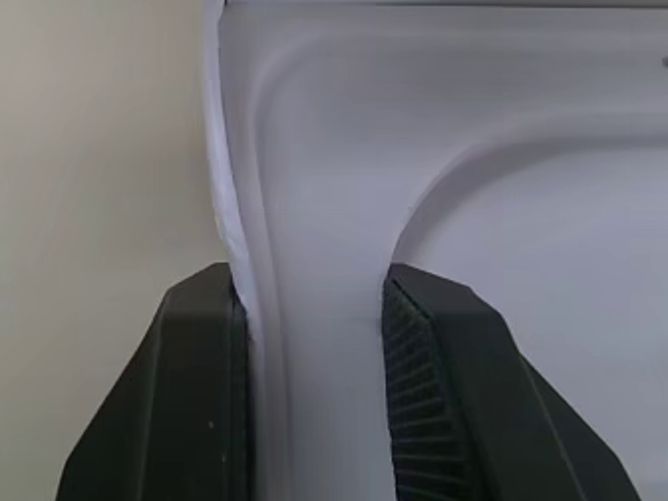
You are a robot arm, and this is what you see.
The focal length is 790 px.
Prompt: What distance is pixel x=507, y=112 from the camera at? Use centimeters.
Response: 11.0 centimetres

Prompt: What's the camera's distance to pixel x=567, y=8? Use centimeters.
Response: 11.2 centimetres

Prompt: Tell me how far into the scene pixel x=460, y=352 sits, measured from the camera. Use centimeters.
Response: 7.4 centimetres

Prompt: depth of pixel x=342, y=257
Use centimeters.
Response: 9.9 centimetres

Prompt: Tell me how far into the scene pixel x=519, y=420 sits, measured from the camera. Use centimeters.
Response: 6.9 centimetres

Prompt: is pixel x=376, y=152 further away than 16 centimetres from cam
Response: no

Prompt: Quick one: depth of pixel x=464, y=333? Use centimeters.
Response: 7.7 centimetres

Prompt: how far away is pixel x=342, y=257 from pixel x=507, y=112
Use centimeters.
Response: 3.2 centimetres

